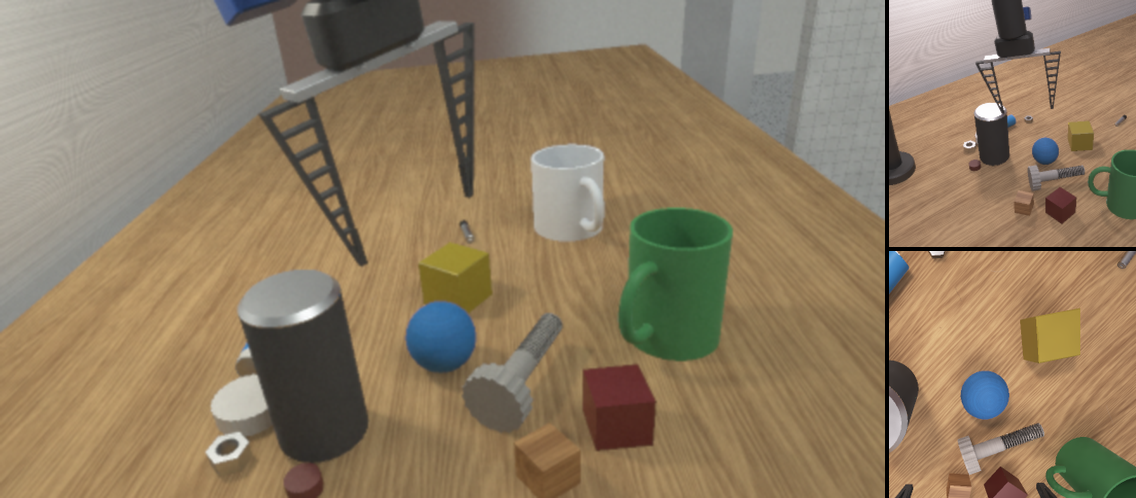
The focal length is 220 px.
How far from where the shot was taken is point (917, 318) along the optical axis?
0.253 meters

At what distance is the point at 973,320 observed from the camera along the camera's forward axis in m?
0.274

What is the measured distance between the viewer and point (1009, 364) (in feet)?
0.975

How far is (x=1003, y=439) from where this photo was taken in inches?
11.03

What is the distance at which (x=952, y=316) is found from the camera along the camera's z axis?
0.871 ft

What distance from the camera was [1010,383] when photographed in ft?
0.989

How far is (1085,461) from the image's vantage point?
0.298 m

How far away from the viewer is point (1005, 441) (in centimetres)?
28.0

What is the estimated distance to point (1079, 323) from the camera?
26.5 centimetres
